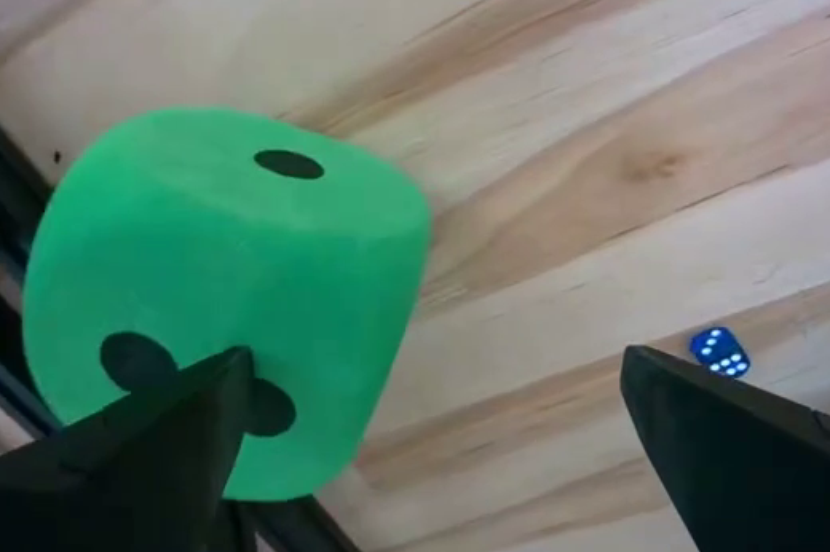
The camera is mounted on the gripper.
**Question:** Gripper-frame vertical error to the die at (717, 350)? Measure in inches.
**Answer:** 1.2 inches down.

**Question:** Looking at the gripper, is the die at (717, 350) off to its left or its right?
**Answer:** Right.

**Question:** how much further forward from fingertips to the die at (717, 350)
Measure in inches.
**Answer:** About 2.5 inches.

